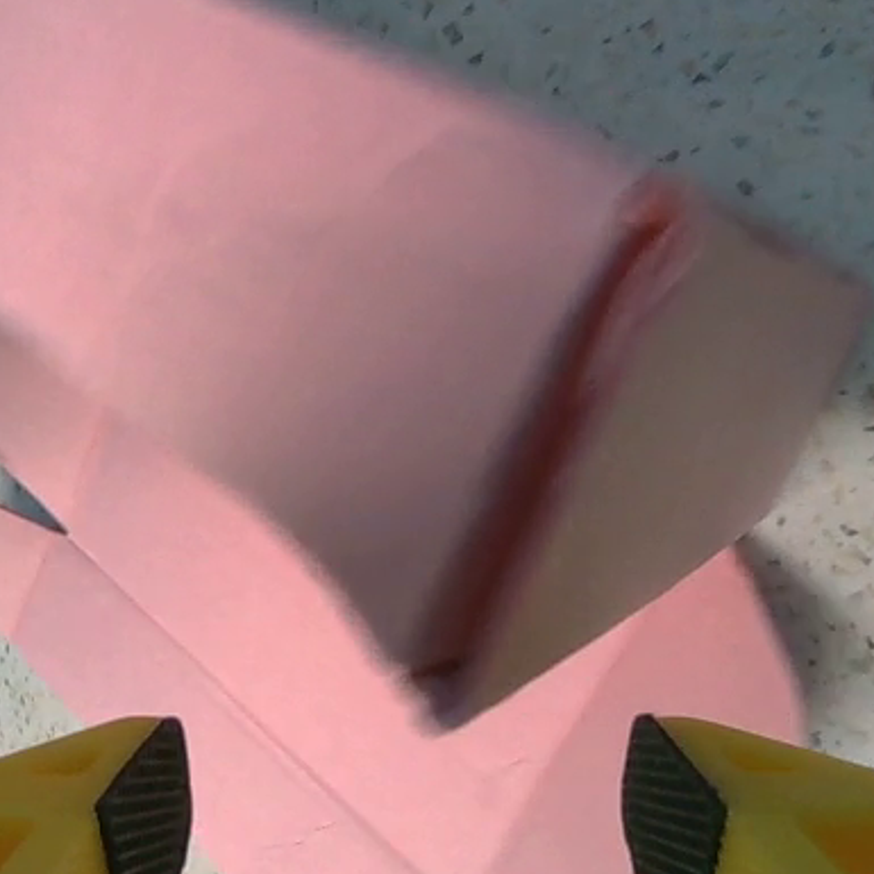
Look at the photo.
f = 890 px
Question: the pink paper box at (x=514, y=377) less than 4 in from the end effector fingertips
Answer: yes

